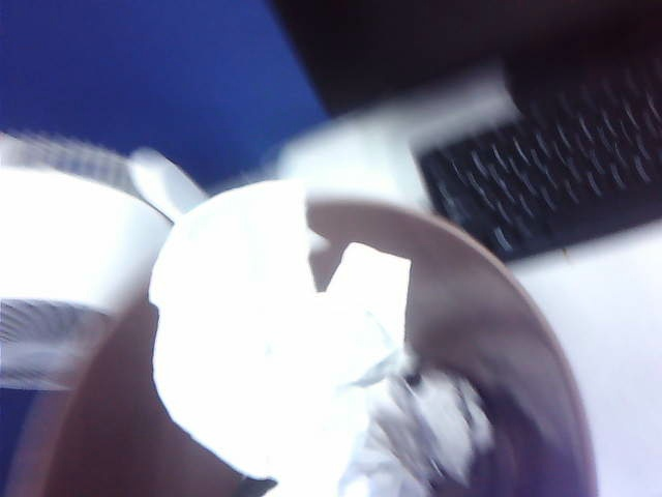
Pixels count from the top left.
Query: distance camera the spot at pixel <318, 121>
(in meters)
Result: 0.561 m.
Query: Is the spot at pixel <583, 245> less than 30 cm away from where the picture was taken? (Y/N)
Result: N.
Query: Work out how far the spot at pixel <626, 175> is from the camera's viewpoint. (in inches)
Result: 15.2 in.
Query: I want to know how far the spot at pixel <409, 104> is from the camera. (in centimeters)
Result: 53.1 cm.
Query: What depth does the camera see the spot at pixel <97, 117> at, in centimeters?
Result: 50.4 cm.
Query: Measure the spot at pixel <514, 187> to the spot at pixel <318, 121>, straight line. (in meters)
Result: 0.254 m.
